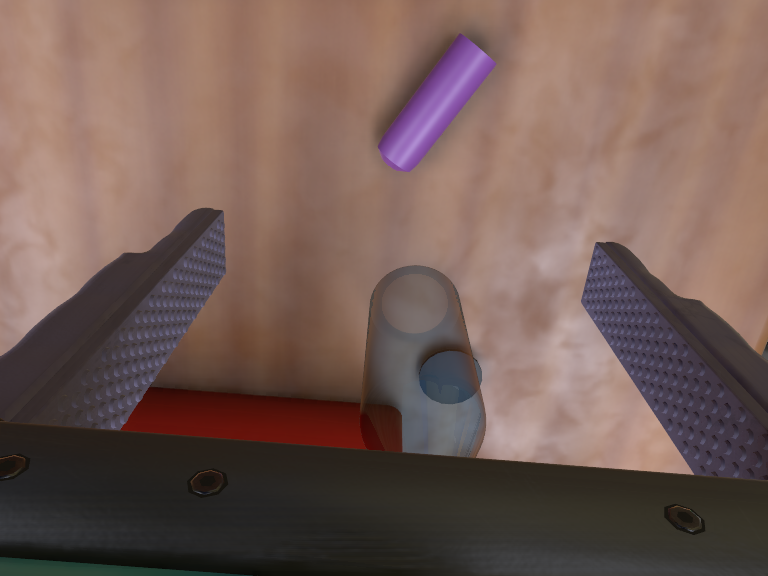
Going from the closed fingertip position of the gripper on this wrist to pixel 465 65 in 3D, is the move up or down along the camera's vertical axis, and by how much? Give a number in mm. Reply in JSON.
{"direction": "up", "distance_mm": 105}

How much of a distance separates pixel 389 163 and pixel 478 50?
2.96 inches

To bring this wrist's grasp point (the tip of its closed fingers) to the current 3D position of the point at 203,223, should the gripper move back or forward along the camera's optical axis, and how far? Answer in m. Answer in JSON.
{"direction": "back", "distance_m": 0.021}

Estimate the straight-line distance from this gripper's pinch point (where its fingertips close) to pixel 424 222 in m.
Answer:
0.16

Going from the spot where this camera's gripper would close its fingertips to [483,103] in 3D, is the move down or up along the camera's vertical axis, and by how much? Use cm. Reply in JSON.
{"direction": "up", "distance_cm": 9.6}

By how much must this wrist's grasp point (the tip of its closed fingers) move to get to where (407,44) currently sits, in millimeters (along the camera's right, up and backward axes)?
(5, 124, -117)

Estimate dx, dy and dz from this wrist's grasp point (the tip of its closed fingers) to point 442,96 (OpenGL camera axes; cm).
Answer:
(2.3, 9.1, -10.4)

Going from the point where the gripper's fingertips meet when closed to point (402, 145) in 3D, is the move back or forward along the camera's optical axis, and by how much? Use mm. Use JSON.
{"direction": "forward", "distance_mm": 115}

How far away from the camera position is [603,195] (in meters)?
0.36

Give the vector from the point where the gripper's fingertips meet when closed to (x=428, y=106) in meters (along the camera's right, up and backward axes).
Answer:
(0.016, 0.087, -0.106)

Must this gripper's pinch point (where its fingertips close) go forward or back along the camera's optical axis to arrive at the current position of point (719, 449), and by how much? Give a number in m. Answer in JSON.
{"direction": "back", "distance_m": 0.084}

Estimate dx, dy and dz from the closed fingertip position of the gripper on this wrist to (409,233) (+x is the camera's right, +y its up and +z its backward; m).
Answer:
(0.008, 0.024, -0.163)

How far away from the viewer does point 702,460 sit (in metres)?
0.13

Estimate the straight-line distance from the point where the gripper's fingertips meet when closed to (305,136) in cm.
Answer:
16.9

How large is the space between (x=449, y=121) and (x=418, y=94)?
0.88 inches

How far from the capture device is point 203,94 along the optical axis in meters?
0.34

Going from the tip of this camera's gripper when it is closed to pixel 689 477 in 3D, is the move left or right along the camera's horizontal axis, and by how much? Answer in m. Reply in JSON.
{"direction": "right", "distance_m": 0.033}

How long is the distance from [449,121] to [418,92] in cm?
2.3

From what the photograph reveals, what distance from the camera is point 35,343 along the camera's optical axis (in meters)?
0.12

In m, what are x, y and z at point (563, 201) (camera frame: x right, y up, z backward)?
(0.111, 0.053, -0.360)
